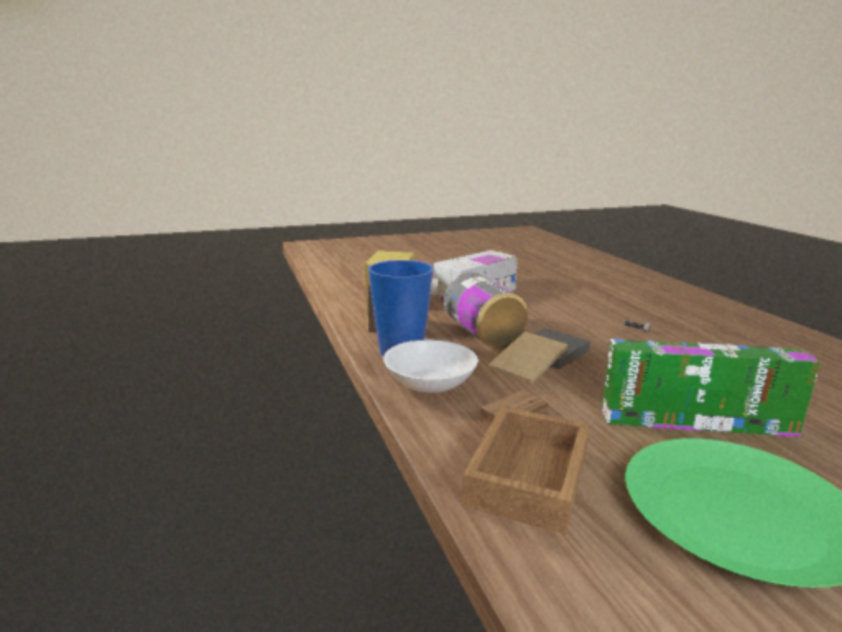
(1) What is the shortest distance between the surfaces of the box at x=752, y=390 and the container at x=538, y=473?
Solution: 2 in
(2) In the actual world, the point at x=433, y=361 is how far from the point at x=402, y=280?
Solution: 4 in
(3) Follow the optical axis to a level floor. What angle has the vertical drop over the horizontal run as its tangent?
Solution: 20°
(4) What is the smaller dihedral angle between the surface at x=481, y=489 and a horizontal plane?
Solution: 90°
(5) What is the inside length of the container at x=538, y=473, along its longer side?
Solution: 4 in
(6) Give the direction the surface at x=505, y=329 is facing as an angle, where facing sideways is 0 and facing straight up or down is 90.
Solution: 0°
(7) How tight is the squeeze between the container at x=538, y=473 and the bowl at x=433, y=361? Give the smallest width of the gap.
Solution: 3 in
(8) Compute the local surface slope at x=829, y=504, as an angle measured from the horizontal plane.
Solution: 23°
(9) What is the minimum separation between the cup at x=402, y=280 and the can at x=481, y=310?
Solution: 2 in
